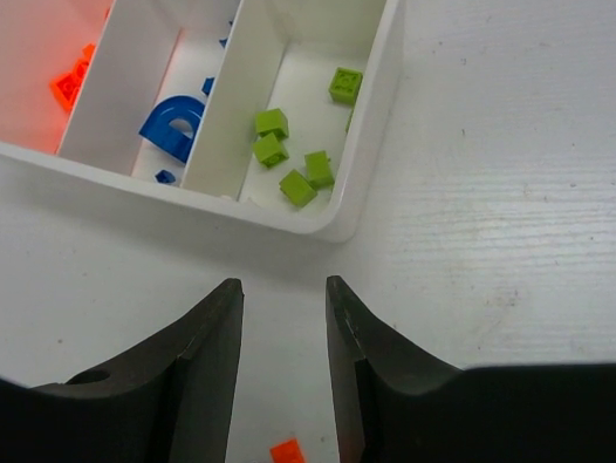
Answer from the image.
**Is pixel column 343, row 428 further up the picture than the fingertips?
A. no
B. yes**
A

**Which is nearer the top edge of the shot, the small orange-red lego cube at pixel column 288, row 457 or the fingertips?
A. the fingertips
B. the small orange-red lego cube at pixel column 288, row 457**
A

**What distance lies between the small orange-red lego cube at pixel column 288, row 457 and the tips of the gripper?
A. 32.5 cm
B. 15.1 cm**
B

